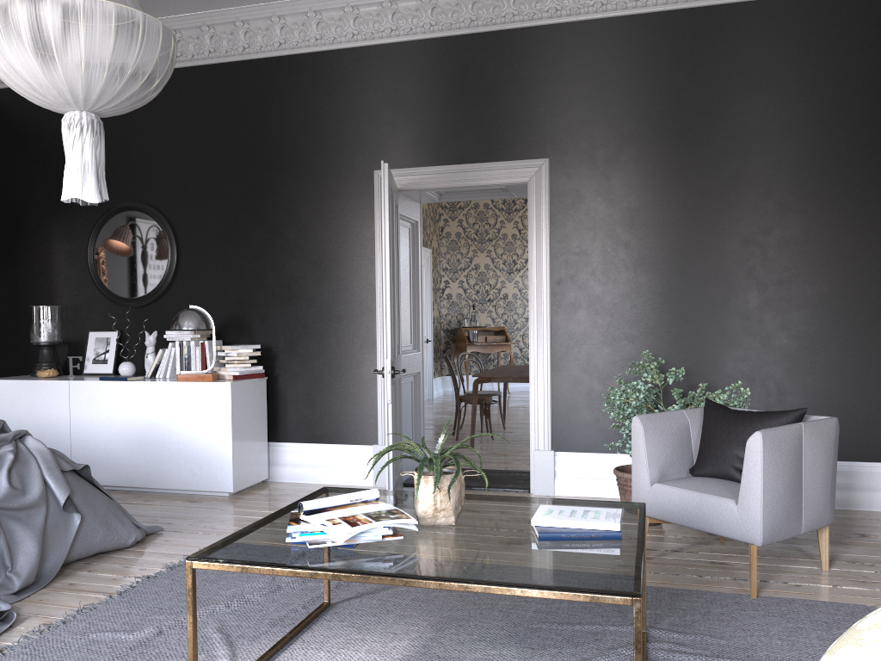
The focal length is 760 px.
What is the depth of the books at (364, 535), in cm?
265.9
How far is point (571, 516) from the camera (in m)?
2.77
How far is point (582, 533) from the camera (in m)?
2.71
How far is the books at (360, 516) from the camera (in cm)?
266.0
